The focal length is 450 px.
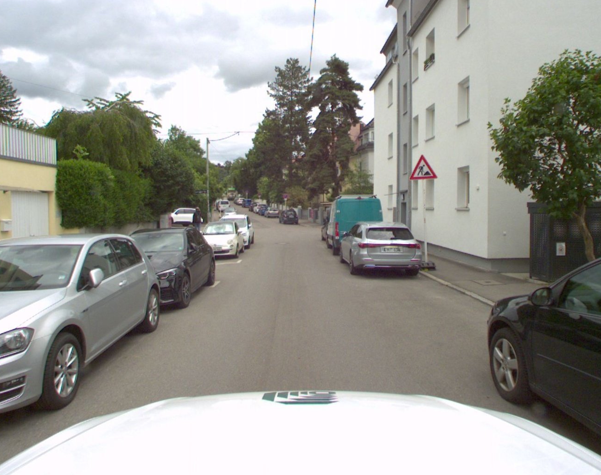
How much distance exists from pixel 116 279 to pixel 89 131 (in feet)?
46.4

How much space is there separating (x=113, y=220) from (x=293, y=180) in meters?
51.0

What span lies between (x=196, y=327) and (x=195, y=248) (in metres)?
3.01

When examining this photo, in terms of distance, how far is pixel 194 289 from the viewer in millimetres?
9191

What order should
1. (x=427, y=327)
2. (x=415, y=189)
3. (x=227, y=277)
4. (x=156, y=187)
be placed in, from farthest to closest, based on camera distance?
(x=156, y=187) → (x=415, y=189) → (x=227, y=277) → (x=427, y=327)

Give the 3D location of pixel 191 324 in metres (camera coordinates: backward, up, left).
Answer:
(-6.86, -1.29, 1.67)

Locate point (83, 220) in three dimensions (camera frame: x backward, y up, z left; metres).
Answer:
(-15.57, 0.60, 7.59)

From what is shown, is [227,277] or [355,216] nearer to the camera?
[227,277]

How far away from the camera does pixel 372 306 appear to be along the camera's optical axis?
8.12 metres

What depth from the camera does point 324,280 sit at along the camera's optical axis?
11.3 metres

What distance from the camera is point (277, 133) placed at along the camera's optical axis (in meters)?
68.6

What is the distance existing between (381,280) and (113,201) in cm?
1135

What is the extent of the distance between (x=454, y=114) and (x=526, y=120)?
6.05m

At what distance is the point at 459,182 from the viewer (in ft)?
48.5

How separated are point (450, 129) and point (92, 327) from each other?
13756mm

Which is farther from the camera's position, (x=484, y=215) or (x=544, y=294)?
(x=484, y=215)

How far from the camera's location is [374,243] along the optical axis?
38.8 feet

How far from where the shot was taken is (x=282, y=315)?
732cm

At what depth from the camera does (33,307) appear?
3.73m

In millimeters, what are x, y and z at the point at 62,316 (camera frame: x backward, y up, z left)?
(-3933, -675, 2087)

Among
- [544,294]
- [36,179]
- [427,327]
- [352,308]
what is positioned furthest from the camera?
[36,179]

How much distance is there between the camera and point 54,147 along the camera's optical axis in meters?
15.1

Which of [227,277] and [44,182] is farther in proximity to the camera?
[44,182]
